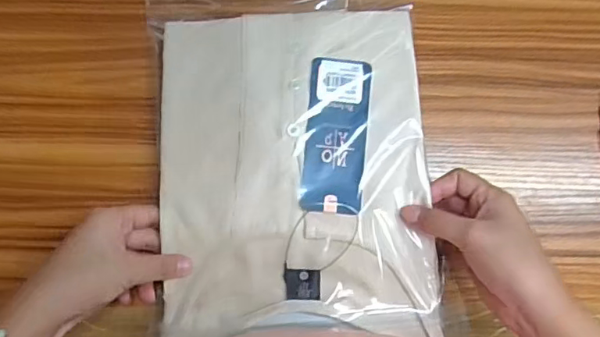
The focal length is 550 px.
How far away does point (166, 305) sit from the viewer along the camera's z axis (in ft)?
1.381

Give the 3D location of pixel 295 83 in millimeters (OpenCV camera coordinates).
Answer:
(-3, -67, 427)

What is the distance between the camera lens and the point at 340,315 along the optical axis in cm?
41.1

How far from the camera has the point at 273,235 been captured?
416 millimetres

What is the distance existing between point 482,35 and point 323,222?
0.757 feet

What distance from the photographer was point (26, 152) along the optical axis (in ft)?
1.480

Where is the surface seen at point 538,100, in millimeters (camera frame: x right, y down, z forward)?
(211, -61, 486)

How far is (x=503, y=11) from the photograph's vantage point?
1.615 feet

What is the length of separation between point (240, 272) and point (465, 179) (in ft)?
0.603

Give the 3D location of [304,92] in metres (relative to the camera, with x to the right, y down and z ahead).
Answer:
(0.003, -0.060, 0.426)

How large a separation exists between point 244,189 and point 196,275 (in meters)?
0.075

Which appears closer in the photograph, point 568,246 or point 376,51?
point 376,51

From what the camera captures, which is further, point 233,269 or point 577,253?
point 577,253

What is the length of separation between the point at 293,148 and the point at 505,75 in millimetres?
212

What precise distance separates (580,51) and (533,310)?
0.868ft

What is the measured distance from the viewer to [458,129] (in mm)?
478

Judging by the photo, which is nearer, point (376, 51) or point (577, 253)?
point (376, 51)

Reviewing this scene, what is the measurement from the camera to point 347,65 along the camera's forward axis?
426 mm

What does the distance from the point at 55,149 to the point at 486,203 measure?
1.134 feet

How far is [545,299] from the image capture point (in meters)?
0.345

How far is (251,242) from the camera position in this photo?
0.418 m
